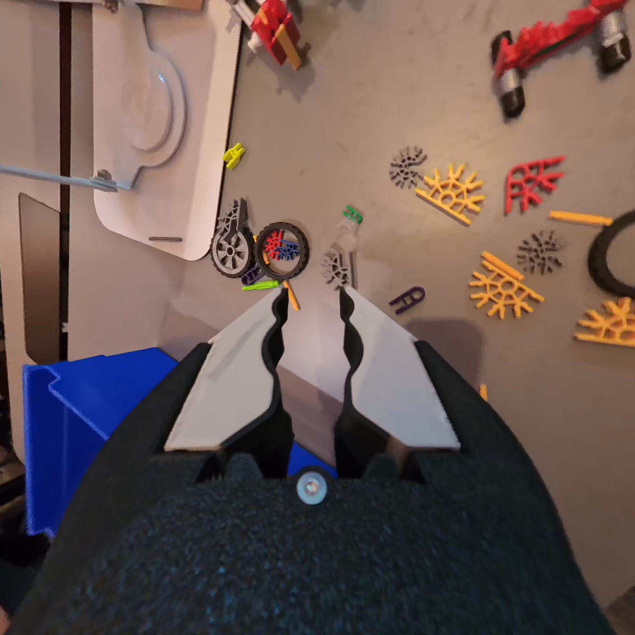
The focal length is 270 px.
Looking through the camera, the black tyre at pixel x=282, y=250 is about 0.206 m away.
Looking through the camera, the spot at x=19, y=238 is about 0.372 m away.
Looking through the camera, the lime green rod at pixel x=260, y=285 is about 0.221 m away.
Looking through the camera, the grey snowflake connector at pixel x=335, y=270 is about 0.197 m away.
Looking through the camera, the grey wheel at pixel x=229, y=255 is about 0.227 m away.
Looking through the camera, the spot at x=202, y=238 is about 0.239 m away.
